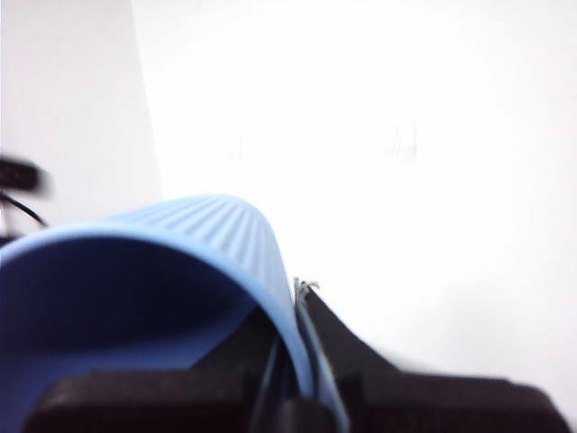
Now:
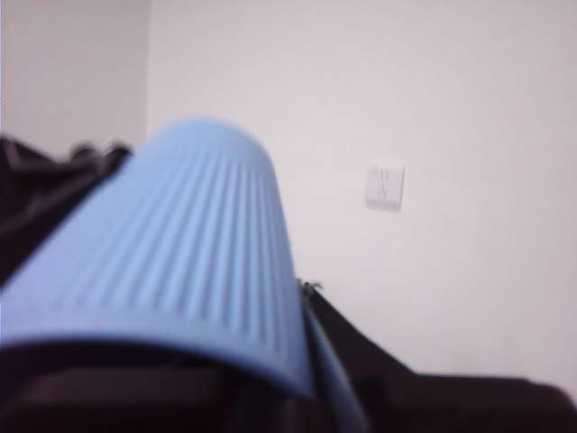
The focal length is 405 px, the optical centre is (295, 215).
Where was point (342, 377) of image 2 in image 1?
on the gripper
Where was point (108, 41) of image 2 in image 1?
[101, 41]
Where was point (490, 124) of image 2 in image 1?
[505, 50]
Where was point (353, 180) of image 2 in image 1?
[368, 137]
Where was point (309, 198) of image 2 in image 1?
[326, 164]
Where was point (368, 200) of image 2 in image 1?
[386, 155]
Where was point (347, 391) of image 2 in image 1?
on the gripper
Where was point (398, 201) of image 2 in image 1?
[417, 150]
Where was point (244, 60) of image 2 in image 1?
[237, 33]
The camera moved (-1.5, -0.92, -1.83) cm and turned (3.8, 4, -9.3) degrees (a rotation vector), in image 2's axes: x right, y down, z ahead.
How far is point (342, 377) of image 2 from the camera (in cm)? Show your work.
Same point in image 1: it moves with the camera, so can't triangulate
Estimated depth: about 8.4 cm
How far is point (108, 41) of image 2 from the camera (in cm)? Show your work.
Same point in image 1: (101, 41)
Lens distortion: small
Corrected for the turn = (101, 41) rotated by (-3.8, -4, 9.3) degrees = (101, 36)
Shift in x = 101 - 108 = -7 px, too small to triangulate
Estimated depth: about 123.3 cm
